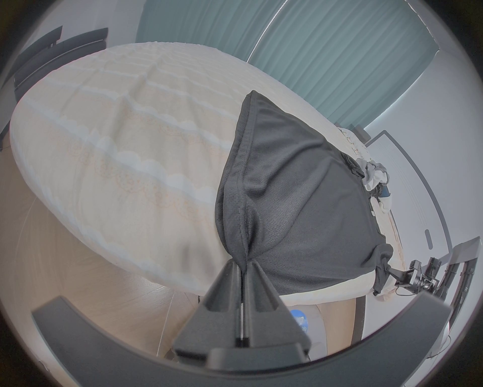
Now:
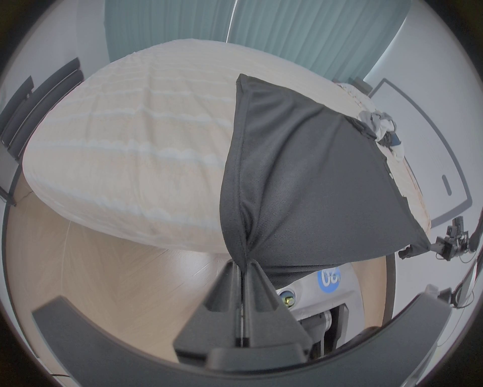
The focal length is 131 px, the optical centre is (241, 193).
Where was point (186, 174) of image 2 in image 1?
[135, 194]
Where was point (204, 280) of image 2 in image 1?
[157, 302]
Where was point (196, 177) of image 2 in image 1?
[148, 202]
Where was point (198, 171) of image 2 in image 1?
[153, 194]
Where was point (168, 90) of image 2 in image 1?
[165, 85]
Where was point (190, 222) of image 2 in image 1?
[129, 259]
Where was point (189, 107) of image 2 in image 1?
[176, 109]
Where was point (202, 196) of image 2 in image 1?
[147, 232]
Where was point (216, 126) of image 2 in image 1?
[199, 139]
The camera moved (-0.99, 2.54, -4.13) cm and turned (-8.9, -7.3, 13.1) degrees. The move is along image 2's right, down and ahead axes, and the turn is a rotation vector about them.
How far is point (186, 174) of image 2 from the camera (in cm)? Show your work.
Match in image 1: (135, 194)
Lens distortion: too large to triangulate
Estimated depth ≈ 13.8 cm
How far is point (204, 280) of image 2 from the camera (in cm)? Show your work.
Match in image 1: (157, 302)
Lens distortion: too large to triangulate
Estimated depth ≈ 43.0 cm
